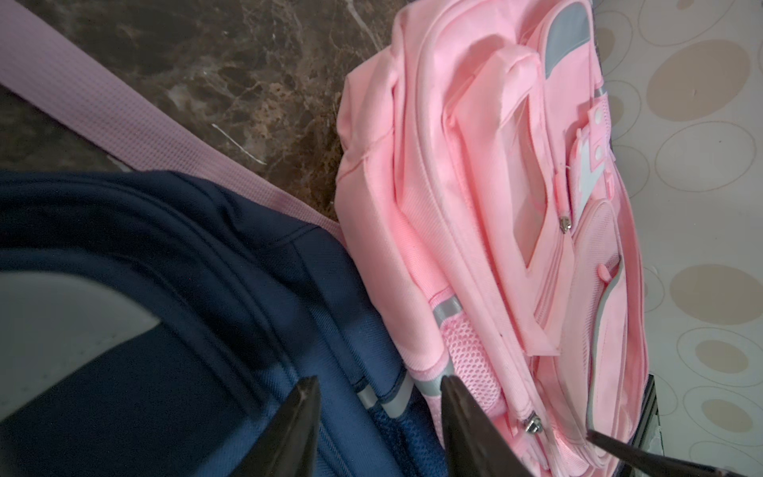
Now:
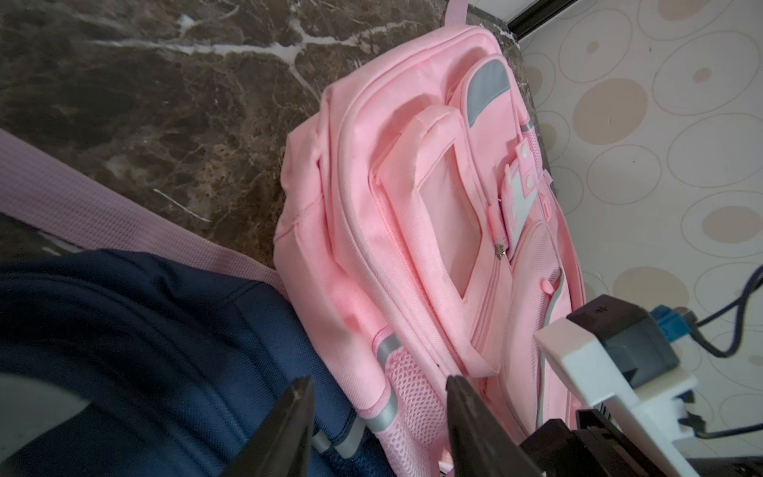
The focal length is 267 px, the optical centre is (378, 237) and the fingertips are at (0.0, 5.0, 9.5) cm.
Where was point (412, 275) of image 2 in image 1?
[479, 235]
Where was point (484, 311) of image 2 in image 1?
[547, 286]
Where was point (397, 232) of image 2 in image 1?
[467, 183]
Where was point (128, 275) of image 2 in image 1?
[195, 199]
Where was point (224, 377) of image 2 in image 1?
[281, 318]
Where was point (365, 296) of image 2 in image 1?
[426, 252]
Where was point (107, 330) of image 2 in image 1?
[176, 253]
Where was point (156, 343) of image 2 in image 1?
[220, 272]
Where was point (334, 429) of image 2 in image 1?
[383, 387]
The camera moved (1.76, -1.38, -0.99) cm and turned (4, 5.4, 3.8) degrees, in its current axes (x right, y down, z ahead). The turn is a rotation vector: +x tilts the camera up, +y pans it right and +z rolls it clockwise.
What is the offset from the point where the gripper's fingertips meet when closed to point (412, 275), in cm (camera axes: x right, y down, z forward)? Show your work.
Same point in image 1: (479, 235)
Lens distortion: small
Without the rotation = (479, 235) rotated by (-4, -5.4, -3.8) degrees = (452, 248)
Parallax in x = 452 - 412 = 40 px
Pixels from centre = 452 - 378 = 74 px
Depth = (focal length * move right - pixels from centre * move ahead) / parallax = (267 * 1.76 - 74 * (-0.99)) / 40 = (469.92 - (-73.26)) / 40 = 543.18 / 40 = 13.6 cm
Right of the camera = (x - centre x) * depth / focal length = (412 - 378) * 13.6 / 267 = 1.7 cm
Down from the camera = (y - centre y) * depth / focal length = (275 - 237) * 13.6 / 267 = 1.9 cm
Offset = (right, down, depth) - fingertips = (1.7, 1.9, 13.6) - (0.0, 5.0, 9.5) = (1.7, -3.1, 4.1) cm
Between the fingers? no
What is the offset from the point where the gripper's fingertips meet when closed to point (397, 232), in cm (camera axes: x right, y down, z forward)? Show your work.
Same point in image 1: (467, 183)
Lens distortion: small
Without the rotation = (467, 183) rotated by (-4, -5.4, -3.8) degrees = (436, 199)
Parallax in x = 436 - 397 = 39 px
Pixels from centre = 436 - 378 = 58 px
Depth = (focal length * move right - pixels from centre * move ahead) / parallax = (267 * 1.76 - 58 * (-0.99)) / 39 = (469.92 - (-57.42)) / 39 = 527.34 / 39 = 13.5 cm
Right of the camera = (x - centre x) * depth / focal length = (397 - 378) * 13.5 / 267 = 1.0 cm
Down from the camera = (y - centre y) * depth / focal length = (232 - 237) * 13.5 / 267 = -0.3 cm
Offset = (right, down, depth) - fingertips = (1.0, -0.3, 13.5) - (0.0, 5.0, 9.5) = (1.0, -5.3, 4.0) cm
Between the fingers? no
